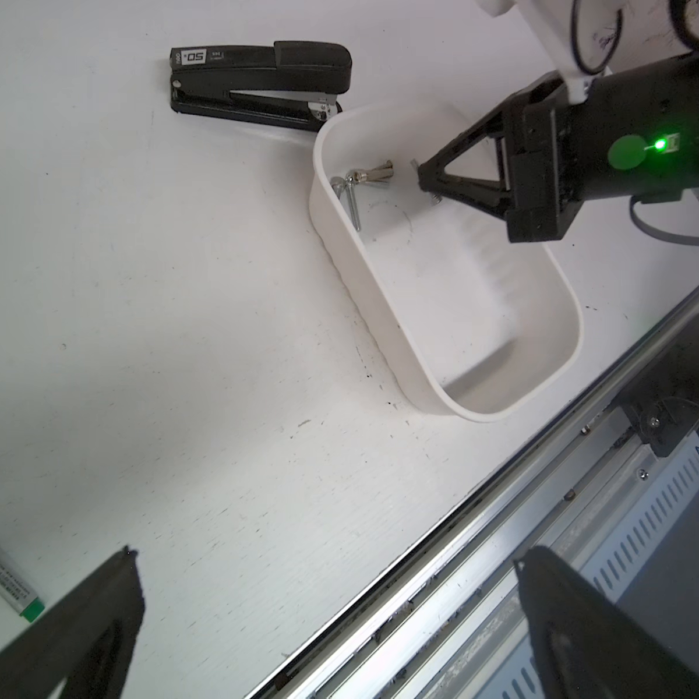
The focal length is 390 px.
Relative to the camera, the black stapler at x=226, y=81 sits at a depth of 31.9 centimetres.
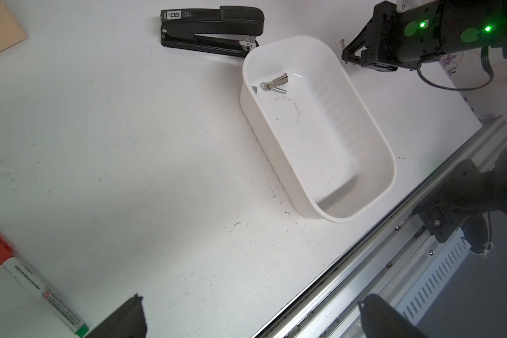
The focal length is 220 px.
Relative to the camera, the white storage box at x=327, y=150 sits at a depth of 37.0 centimetres.
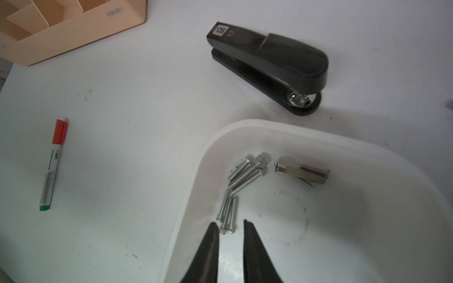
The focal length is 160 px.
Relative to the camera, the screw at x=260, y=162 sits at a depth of 17.6 centimetres.
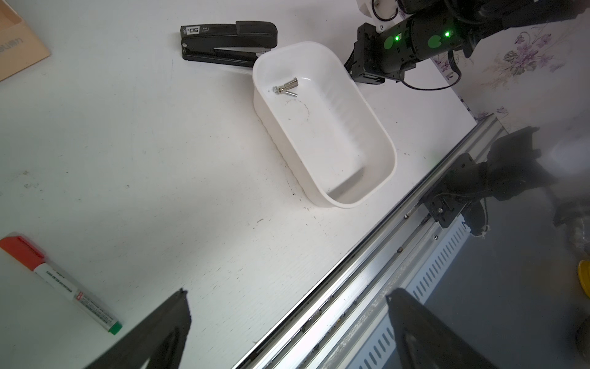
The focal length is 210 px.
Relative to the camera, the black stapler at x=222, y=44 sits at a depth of 32.1 centimetres.
